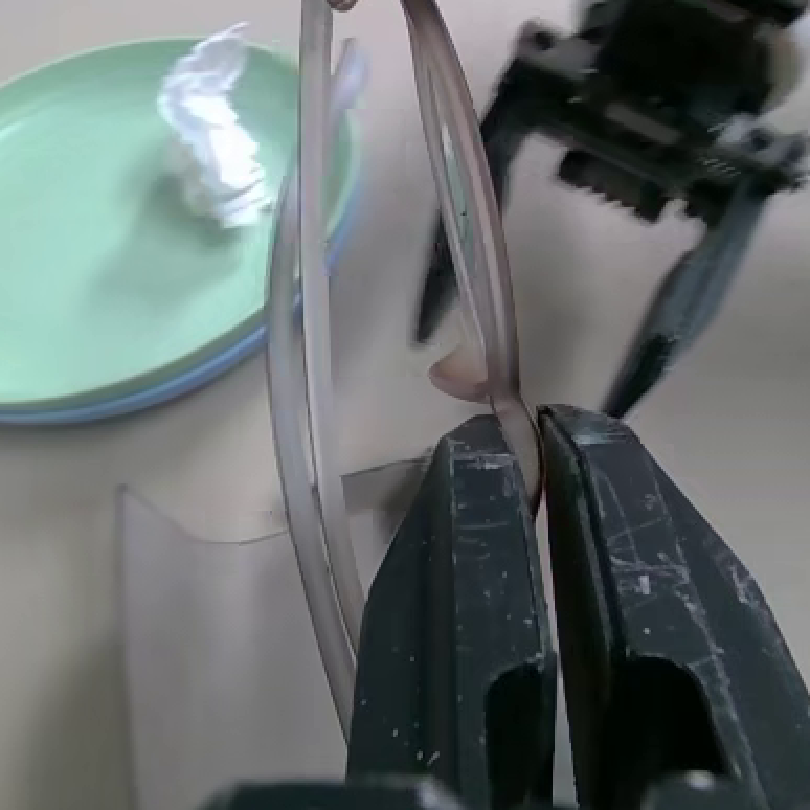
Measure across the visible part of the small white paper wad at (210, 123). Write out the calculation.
Real span ≈ 6.6 cm
Endpoints: (198, 42), (227, 229)
Apparent span = sqrt((227 - 198)^2 + (229 - 42)^2) = 189 px
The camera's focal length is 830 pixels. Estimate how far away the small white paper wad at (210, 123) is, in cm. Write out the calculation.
Depth = focal length * real span / apparent span = 830 * 6.6 / 189 = 29.0 cm
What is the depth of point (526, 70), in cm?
21.8
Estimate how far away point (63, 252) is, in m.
0.319
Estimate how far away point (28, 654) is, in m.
0.233
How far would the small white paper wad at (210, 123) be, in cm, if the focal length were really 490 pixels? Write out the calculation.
Depth = focal length * real span / apparent span = 490 * 6.6 / 189 = 17.1 cm
